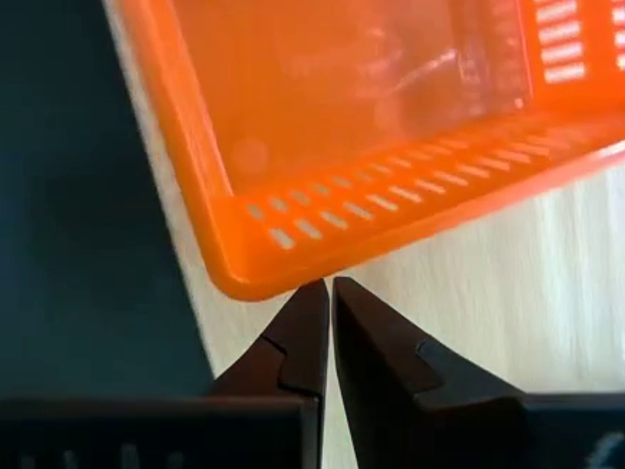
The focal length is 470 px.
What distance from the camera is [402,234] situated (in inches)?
4.58

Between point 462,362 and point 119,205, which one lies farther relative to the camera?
point 119,205

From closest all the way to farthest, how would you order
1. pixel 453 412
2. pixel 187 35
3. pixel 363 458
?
pixel 453 412 < pixel 363 458 < pixel 187 35

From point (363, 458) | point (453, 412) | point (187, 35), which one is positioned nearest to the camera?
point (453, 412)

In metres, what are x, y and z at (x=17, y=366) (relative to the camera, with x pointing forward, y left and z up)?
(0.179, 0.116, -0.052)

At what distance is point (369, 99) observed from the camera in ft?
0.616

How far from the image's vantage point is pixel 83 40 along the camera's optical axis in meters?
0.165

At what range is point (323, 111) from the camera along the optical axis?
0.183 meters

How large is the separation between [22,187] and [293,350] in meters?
0.147

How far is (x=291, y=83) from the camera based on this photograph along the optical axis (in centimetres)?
17.7

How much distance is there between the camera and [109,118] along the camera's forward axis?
0.568 ft

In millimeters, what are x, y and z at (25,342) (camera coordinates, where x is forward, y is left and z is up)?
(178, 113, -42)

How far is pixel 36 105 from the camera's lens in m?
0.164

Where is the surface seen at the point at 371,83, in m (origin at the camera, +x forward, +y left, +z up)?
(0.187, -0.024, 0.060)

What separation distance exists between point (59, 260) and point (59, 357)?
0.132 ft

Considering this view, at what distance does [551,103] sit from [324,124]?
0.097 meters

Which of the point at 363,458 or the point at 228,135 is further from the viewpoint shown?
the point at 228,135

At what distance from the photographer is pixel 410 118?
0.194 metres

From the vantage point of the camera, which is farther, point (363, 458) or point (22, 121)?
point (22, 121)

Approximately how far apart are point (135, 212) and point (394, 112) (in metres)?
0.112

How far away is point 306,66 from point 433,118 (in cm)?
5.9

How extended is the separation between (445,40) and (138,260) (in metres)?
0.155

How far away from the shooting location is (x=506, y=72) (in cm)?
20.3
